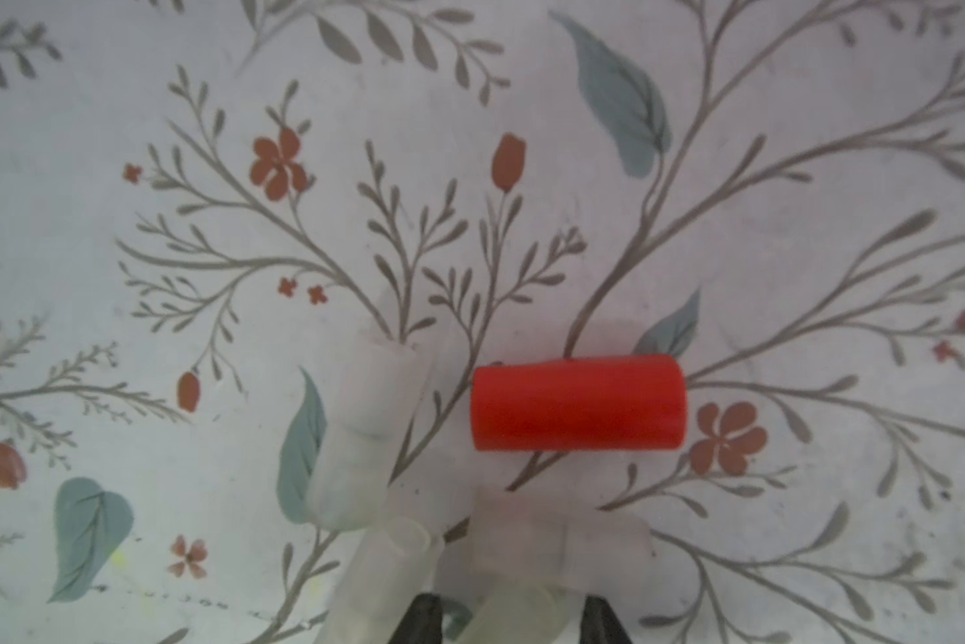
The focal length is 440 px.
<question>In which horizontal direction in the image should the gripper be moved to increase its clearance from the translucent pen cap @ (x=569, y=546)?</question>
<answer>Left</answer>
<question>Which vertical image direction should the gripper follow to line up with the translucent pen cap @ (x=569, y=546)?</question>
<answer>Up</answer>
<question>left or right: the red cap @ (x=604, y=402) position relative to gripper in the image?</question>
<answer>Right</answer>
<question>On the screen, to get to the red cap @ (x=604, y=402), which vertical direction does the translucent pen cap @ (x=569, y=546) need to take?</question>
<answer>Up</answer>
